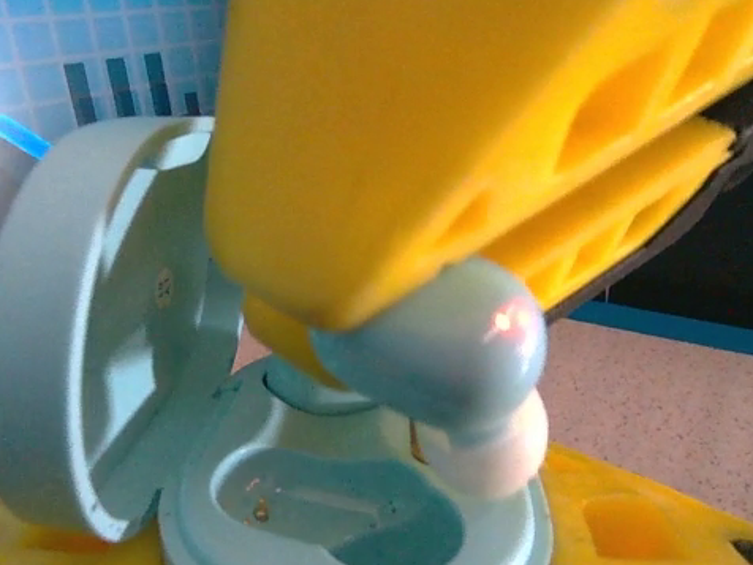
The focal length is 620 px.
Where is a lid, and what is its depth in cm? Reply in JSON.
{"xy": [75, 450], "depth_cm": 4.5}
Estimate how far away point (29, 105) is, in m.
0.529
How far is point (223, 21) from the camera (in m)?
0.683
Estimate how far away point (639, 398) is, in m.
0.494
